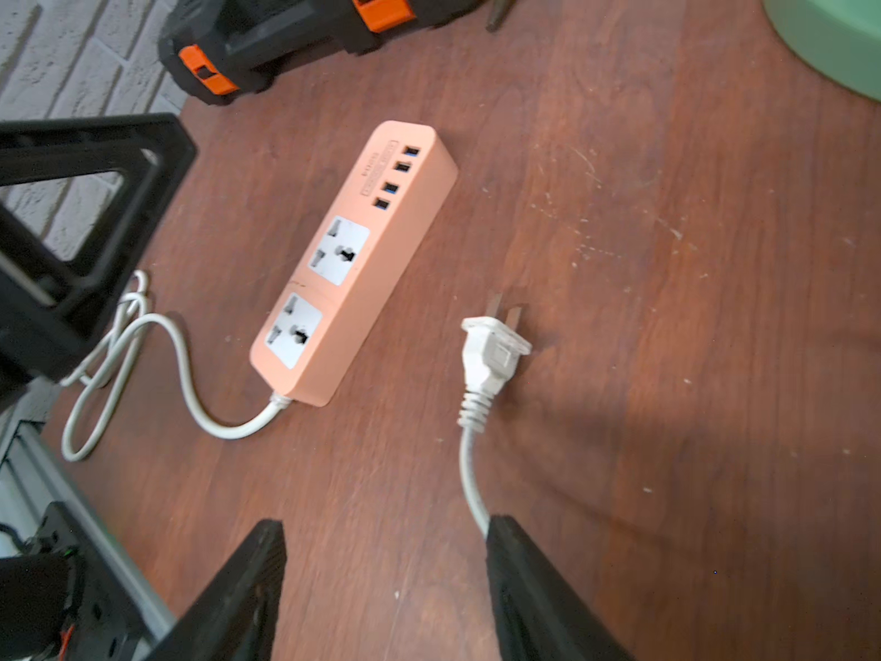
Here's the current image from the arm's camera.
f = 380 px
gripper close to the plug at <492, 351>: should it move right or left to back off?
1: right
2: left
2
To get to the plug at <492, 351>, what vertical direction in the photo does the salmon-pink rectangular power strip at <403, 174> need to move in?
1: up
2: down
2
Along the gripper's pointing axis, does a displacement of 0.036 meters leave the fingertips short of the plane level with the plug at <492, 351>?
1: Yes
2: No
1
